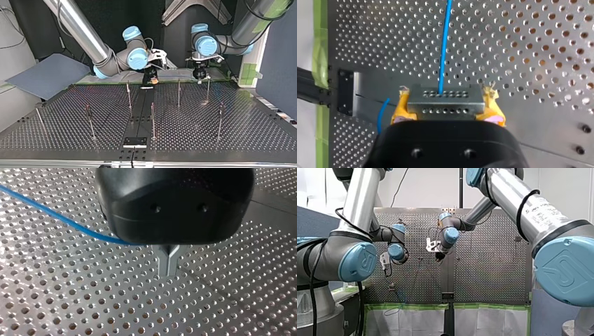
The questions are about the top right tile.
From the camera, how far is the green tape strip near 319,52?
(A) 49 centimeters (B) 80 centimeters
A

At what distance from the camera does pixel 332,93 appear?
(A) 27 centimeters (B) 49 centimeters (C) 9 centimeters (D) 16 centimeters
B

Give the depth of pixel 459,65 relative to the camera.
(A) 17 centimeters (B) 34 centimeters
B

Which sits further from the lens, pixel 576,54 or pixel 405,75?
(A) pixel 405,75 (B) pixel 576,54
A

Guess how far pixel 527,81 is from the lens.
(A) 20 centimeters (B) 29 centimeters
B

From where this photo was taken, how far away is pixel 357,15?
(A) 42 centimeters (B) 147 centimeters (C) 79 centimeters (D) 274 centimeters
A

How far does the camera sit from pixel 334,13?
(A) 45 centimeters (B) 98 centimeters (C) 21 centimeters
A

